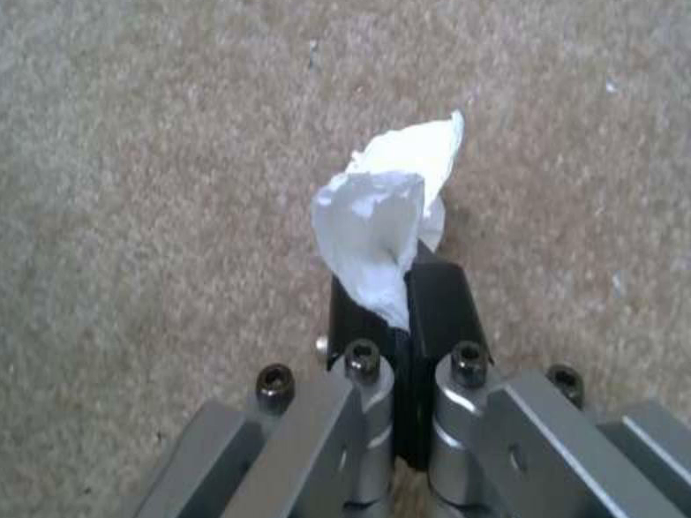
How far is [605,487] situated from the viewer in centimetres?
6.1

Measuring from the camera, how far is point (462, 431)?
8.9cm

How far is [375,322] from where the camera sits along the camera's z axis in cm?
10.8

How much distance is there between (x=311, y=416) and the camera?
77mm

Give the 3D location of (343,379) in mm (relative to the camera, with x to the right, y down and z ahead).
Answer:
(0, 18, 85)

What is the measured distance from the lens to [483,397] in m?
0.088

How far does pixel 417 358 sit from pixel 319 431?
3.3 cm

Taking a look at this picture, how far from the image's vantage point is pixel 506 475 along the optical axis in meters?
0.080

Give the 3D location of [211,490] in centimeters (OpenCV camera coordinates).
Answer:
(-2.2, 2.8, 7.0)

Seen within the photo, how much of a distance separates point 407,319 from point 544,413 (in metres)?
0.041

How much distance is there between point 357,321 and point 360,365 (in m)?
0.017

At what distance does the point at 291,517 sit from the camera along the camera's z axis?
6.2 centimetres

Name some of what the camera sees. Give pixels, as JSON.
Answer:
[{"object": "crumpled white tissue scrap", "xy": [387, 213]}]

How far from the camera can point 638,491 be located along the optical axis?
0.061 metres

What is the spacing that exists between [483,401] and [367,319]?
0.109ft
